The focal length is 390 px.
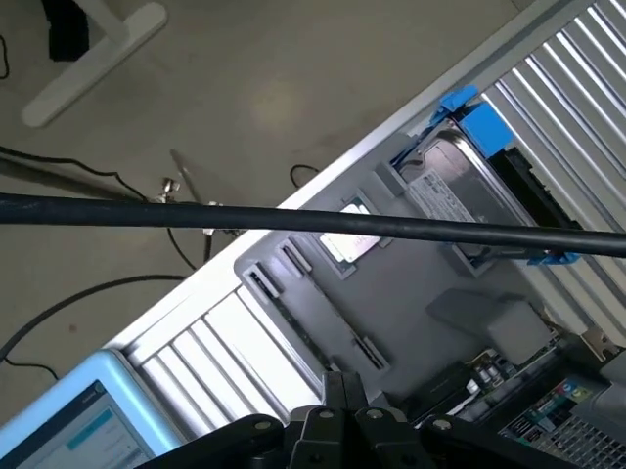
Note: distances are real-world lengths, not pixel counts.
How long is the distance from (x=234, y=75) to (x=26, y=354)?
1.105 meters

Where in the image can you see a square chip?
(347,239)

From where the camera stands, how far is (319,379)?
35.6 centimetres

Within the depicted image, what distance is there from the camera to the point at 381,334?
1.158 feet

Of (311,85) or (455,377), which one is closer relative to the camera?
(455,377)

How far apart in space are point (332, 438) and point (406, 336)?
0.897 feet

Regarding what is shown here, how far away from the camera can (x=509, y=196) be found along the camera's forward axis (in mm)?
213

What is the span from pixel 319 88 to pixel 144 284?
33.02 inches

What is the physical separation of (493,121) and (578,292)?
9.76 inches

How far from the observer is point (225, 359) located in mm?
362

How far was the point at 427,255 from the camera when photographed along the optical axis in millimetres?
357

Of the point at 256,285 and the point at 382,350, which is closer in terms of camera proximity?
the point at 256,285

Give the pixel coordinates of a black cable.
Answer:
(313, 223)

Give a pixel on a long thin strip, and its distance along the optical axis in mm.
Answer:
(298, 330), 341 mm

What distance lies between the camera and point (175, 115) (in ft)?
4.061

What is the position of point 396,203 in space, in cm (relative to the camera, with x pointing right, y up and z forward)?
(7.9, 3.3, 35.9)

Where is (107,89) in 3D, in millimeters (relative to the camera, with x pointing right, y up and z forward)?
(-670, 489, 1245)

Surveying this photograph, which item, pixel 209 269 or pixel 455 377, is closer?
pixel 455 377

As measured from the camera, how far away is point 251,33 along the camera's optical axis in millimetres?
1258

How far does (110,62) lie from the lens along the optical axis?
1234 millimetres
